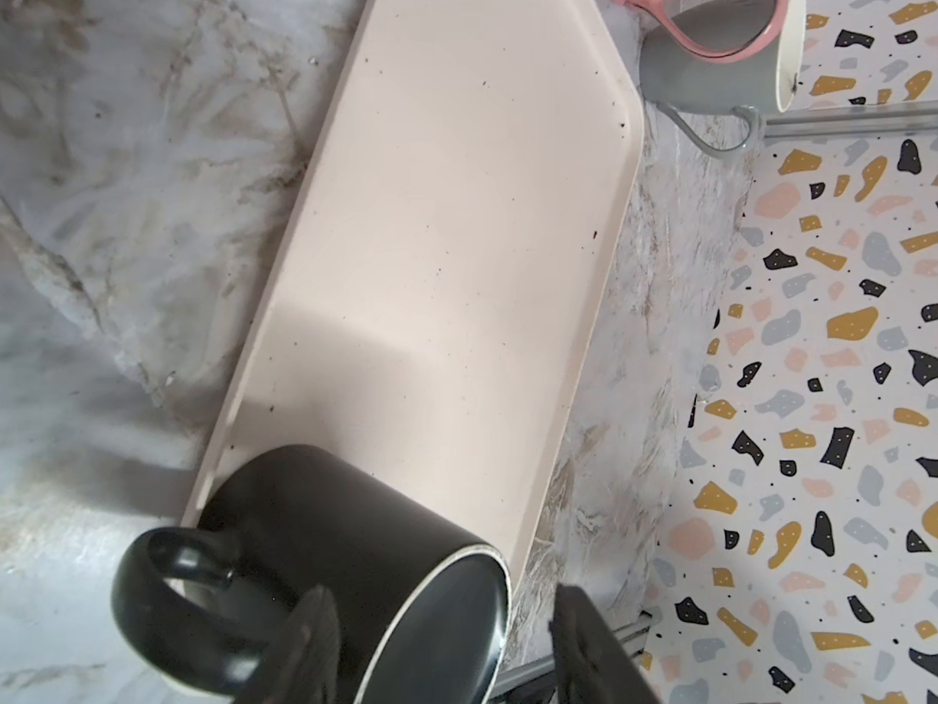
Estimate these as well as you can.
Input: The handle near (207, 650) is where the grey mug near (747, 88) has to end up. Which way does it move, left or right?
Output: left
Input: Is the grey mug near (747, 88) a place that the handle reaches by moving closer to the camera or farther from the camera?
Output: farther
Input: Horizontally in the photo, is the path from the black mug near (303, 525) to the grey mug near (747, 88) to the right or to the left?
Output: right
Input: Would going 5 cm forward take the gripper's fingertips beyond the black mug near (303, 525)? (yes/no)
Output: no
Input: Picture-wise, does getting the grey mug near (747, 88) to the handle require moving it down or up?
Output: down
